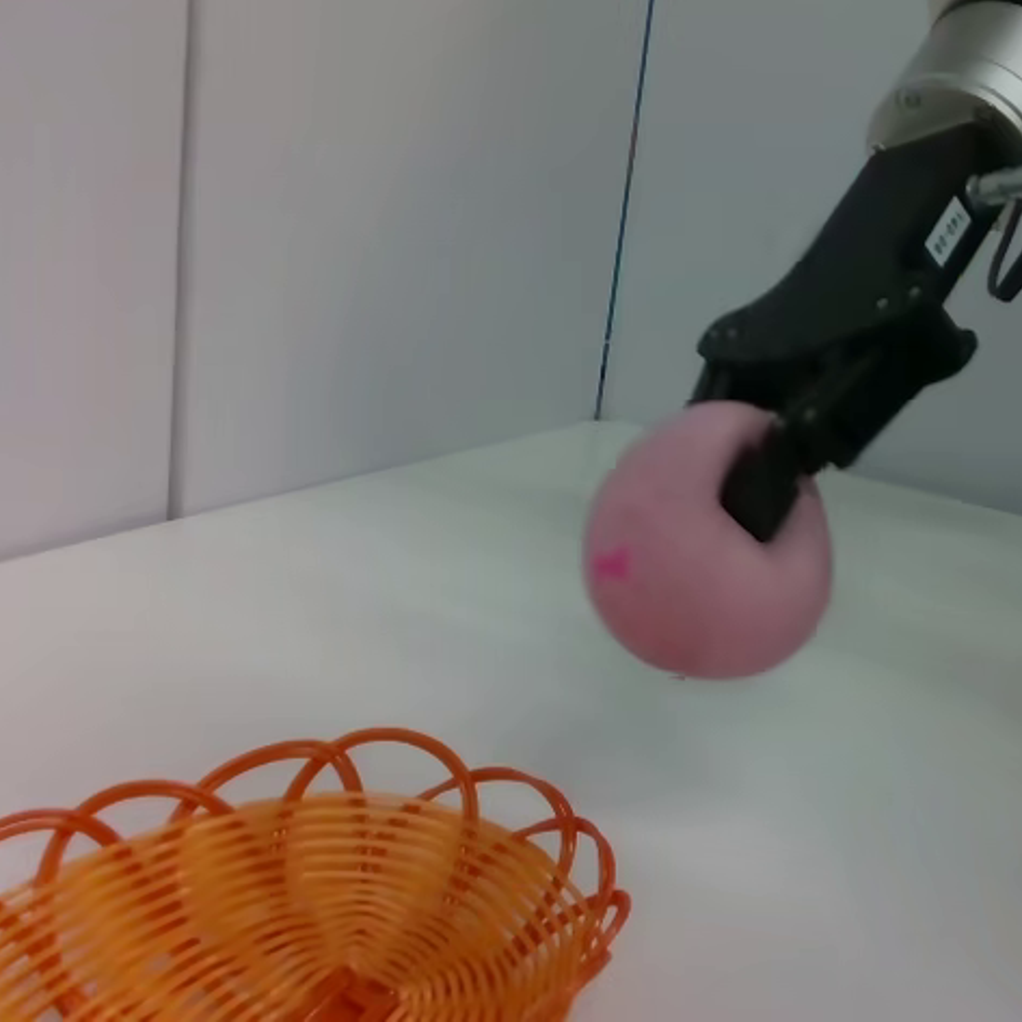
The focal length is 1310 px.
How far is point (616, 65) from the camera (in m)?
0.80
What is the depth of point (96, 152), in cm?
50.6
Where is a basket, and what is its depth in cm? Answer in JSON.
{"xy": [351, 904], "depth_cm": 29.9}
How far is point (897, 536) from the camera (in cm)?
71.4
